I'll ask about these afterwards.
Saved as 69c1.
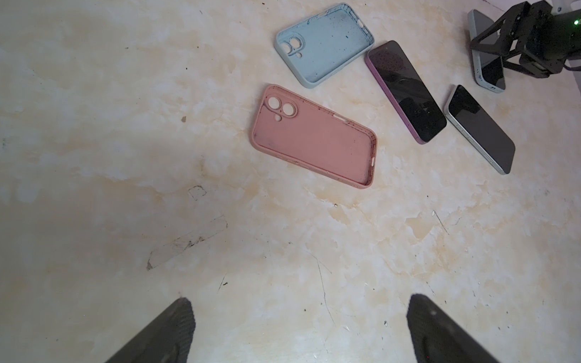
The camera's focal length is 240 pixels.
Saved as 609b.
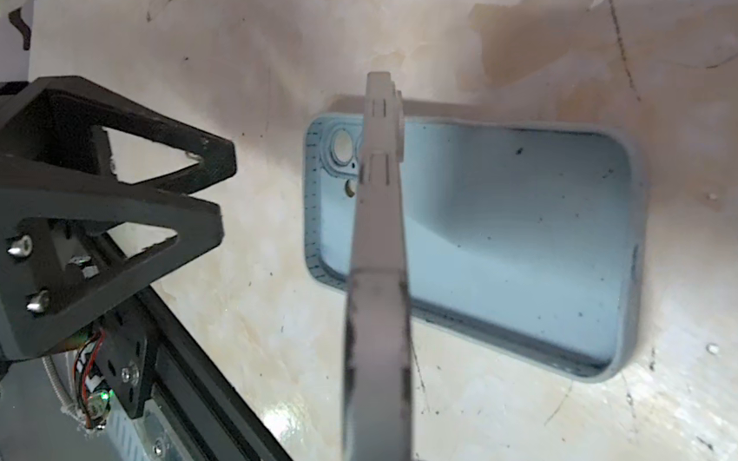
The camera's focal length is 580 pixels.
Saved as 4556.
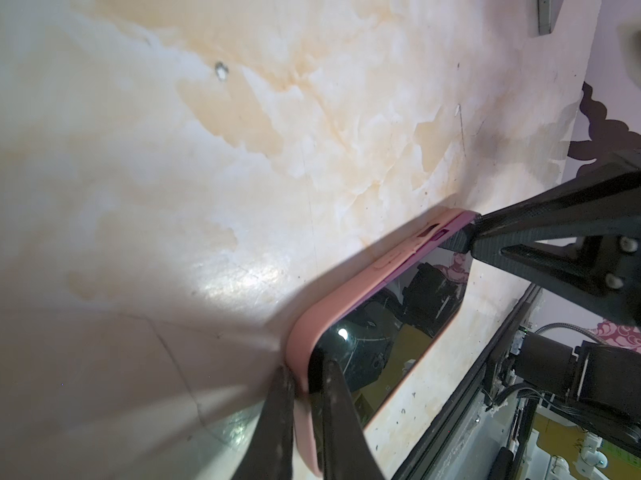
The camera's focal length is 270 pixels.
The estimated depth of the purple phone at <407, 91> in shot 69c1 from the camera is 13.2 inches.
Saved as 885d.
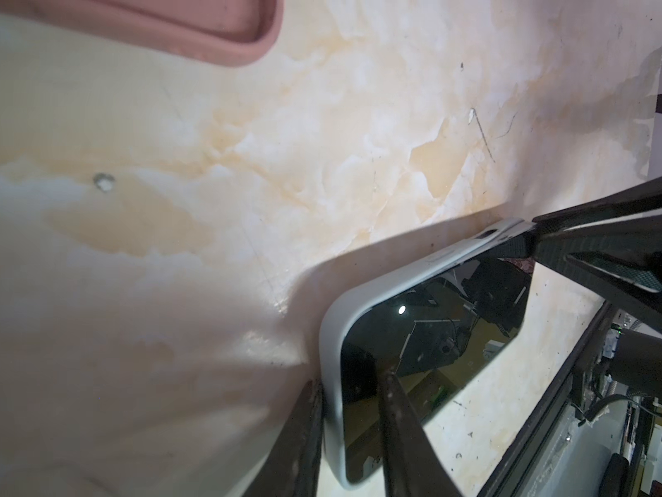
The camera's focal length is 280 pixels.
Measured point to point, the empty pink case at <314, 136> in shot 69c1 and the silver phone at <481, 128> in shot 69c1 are 11.6 inches apart.
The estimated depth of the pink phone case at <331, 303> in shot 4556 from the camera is 4.0 inches.
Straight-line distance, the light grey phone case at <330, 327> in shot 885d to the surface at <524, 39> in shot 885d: 7.3 inches.
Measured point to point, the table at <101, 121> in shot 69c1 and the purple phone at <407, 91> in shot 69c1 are 14.2 inches apart.
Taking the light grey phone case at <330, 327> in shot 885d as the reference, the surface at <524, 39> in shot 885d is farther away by 2.3 inches.
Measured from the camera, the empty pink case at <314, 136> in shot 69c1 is 10.9 inches away.
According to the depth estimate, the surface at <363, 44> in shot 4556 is 3.6 inches from the camera.
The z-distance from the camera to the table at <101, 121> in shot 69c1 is 8.4 inches.
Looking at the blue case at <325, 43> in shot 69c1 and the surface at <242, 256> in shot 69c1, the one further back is the blue case at <325, 43> in shot 69c1.
